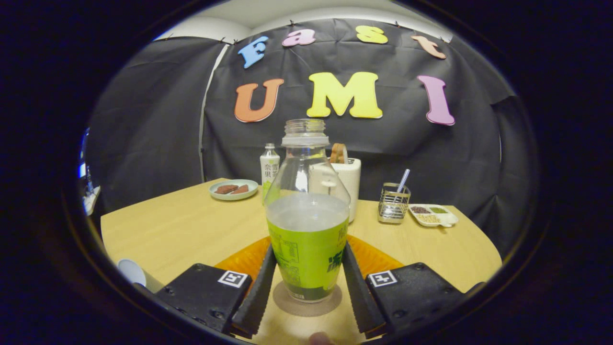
* **the orange mat at (244, 258) distance from lens (millimetres):** 90
* **the straw at (403, 180) depth from viewpoint (millimetres):** 460
* **depth of the small white bottle at (269, 167) (millimetres):** 431
* **depth difference (the point at (342, 103) farther than the point at (410, 225)) (millimetres):** 246
* **d(the small white bottle at (269, 167), the orange mat at (244, 258)) (millimetres):** 360
* **depth of the point at (380, 233) (millimetres):** 311
